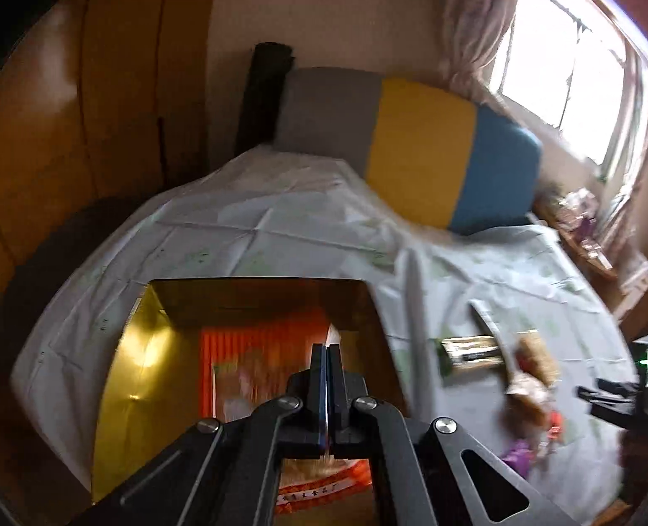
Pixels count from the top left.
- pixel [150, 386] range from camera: 21.0 centimeters
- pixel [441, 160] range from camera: 83.3 centimeters
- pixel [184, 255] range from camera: 37.6 centimeters
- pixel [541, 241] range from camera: 72.5 centimeters
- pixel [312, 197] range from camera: 54.2 centimeters
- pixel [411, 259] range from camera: 39.8 centimeters
